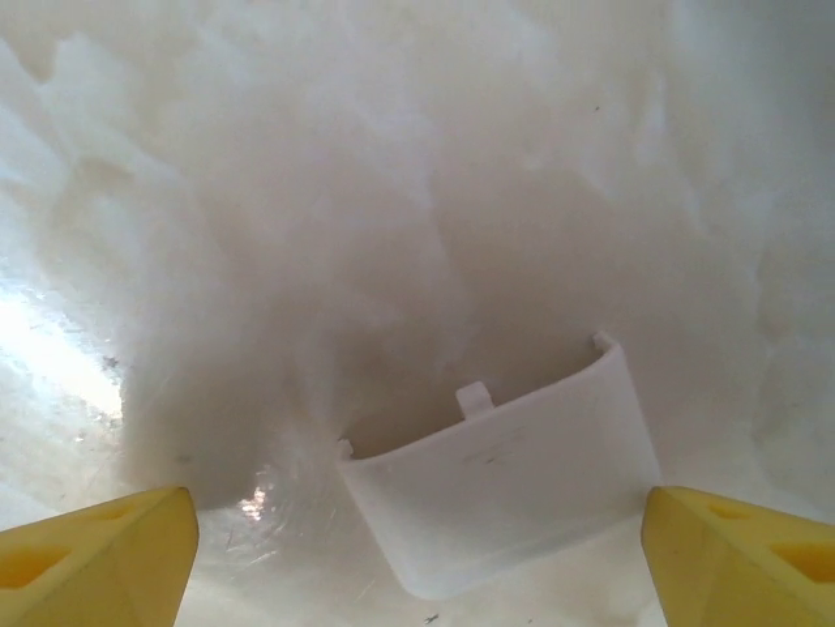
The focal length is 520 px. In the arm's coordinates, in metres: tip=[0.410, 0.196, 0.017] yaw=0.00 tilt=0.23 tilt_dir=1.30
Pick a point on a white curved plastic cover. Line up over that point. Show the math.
White curved plastic cover: at (538, 470)
Where the gripper would land: (420, 507)
Offset right in the picture ≈ 0.021 m
Offset up in the picture ≈ 0.007 m
Picture right, in the arm's axes = (cos(yaw), sin(yaw)) = (cos(0.00), sin(0.00)) = (1.000, 0.000)
Picture up, in the arm's axes = (-sin(yaw), cos(yaw)) = (0.000, 1.000)
Move = offset right × picture right + offset up × picture up = 0.021 × (1.000, 0.000) + 0.007 × (0.000, 1.000) = (0.021, 0.007) m
New position = tip + move = (0.410, 0.196) + (0.021, 0.007) = (0.431, 0.203) m
Distance to move = √(0.021² + 0.007²) = 0.022 m
Lined up already (within 0.02 m)? 0.022 ≥ 0.02, so no
